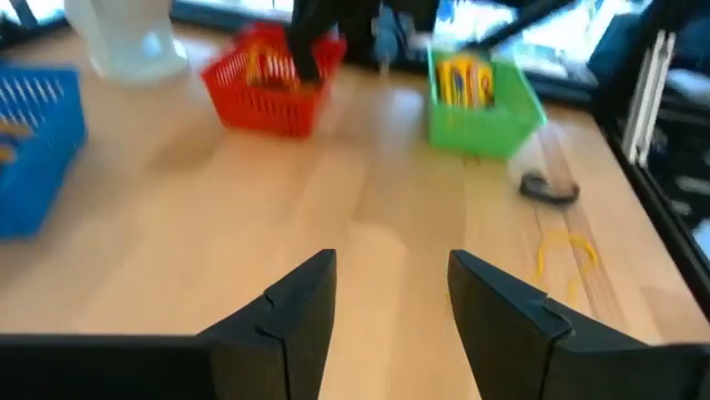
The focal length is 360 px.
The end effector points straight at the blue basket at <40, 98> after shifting 280 mm to the left and 36 mm up.
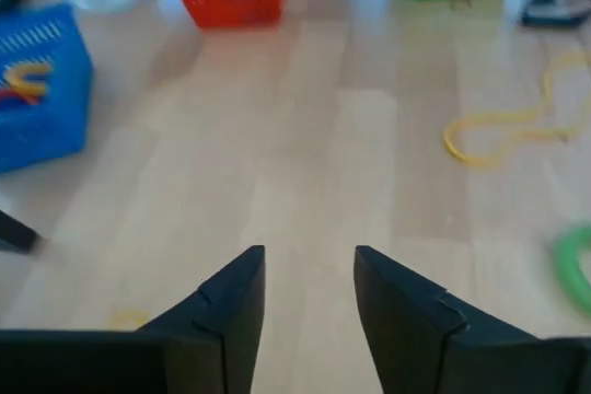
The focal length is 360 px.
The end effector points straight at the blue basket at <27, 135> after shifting 198 mm to the left and 11 mm up.
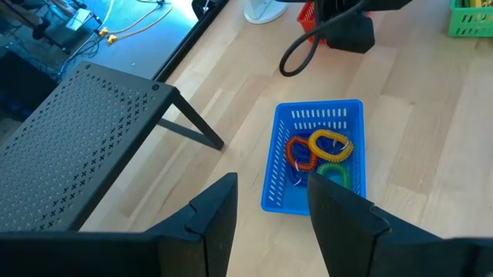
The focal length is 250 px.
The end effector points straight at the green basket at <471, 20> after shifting 303 mm to the right and 96 mm up.
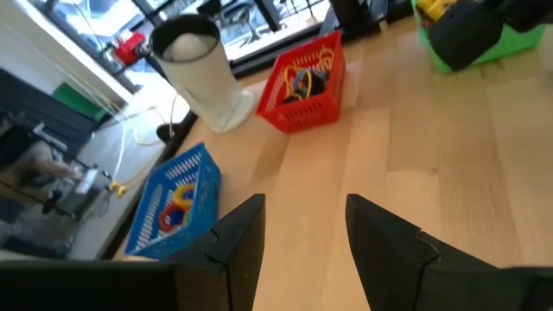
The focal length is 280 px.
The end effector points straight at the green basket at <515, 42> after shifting 231 mm to the right and 70 mm up.
